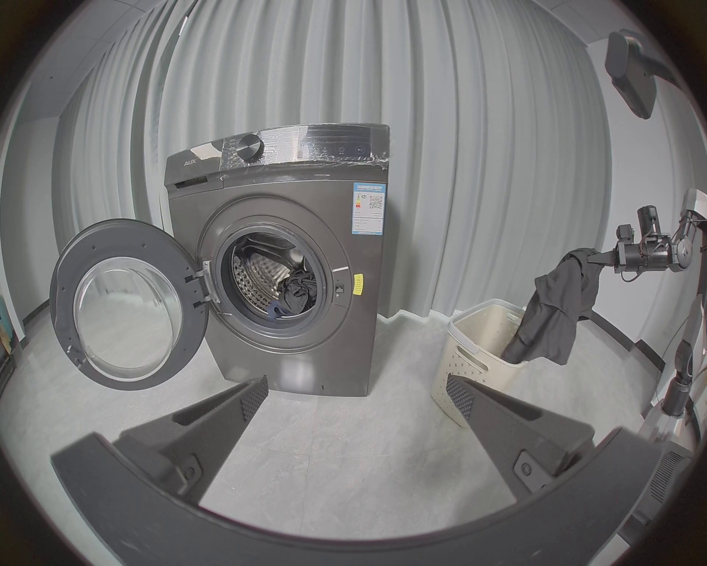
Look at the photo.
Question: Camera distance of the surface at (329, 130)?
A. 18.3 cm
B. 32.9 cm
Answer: B. 32.9 cm

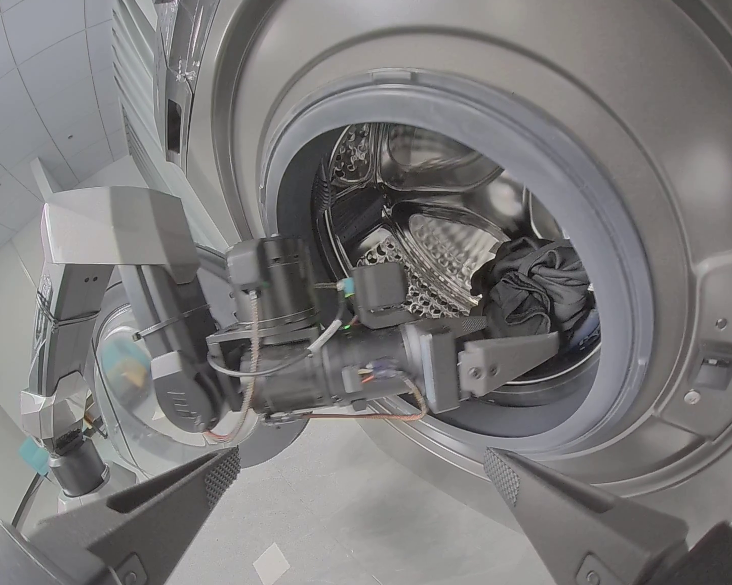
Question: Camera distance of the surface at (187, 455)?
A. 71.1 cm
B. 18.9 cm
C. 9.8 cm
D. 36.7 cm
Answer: D. 36.7 cm

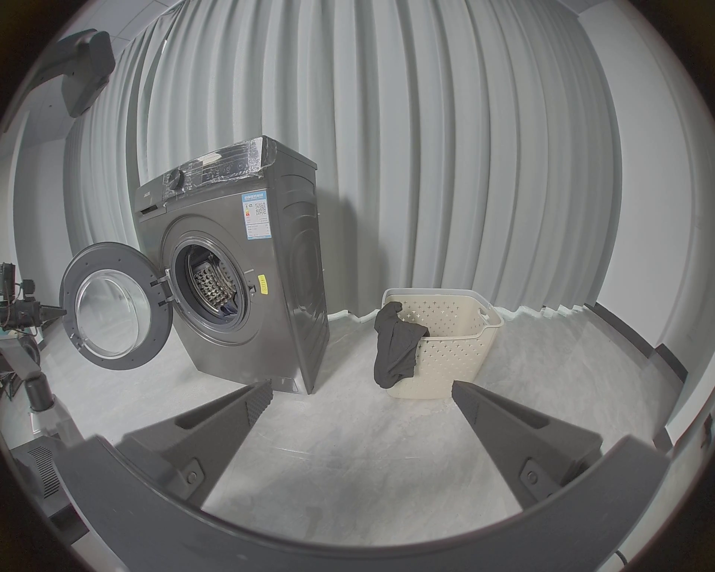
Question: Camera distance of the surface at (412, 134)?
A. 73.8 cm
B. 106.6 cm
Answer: A. 73.8 cm

